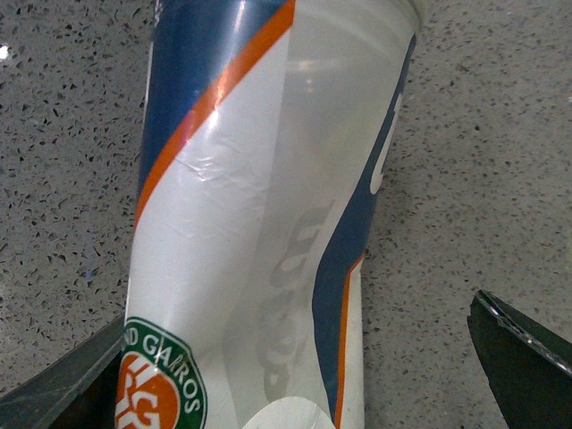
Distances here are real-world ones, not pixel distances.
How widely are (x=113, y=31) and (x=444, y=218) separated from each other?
0.534 feet

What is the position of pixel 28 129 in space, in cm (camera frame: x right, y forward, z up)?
(-9.3, 12.6, 3.2)

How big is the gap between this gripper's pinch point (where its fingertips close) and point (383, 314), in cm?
7.6

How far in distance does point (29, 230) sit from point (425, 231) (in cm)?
16.4

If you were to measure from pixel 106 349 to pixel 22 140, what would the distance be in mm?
95

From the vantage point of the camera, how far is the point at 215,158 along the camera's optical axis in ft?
0.198

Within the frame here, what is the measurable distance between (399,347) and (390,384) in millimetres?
18

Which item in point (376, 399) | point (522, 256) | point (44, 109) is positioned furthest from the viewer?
point (522, 256)

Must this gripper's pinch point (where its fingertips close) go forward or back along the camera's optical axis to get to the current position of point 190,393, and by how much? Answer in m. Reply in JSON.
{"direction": "back", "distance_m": 0.037}

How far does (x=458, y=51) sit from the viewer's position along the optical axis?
17.5cm

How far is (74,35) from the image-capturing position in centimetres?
13.0

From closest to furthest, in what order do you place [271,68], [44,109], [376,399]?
[271,68], [44,109], [376,399]

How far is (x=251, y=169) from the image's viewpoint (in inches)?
2.43

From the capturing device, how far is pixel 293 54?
0.061 meters

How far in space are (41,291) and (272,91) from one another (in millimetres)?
119

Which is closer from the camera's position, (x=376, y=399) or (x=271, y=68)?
(x=271, y=68)

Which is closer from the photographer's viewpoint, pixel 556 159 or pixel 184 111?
pixel 184 111

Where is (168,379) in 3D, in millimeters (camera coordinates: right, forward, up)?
(-21, 62, -28)

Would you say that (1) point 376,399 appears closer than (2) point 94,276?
No

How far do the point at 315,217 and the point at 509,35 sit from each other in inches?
7.19

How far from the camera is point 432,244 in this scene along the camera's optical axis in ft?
0.556

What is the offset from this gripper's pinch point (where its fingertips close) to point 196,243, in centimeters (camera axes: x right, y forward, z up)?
(-2.3, -3.9, 1.8)

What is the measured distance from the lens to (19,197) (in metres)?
0.126

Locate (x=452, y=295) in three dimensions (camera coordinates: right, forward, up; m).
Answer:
(0.081, 0.172, -0.037)

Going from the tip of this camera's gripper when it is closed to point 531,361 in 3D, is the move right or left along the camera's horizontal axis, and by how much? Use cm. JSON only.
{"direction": "right", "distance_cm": 4.6}

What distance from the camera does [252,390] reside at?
7.2 centimetres

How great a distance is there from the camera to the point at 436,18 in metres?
0.171
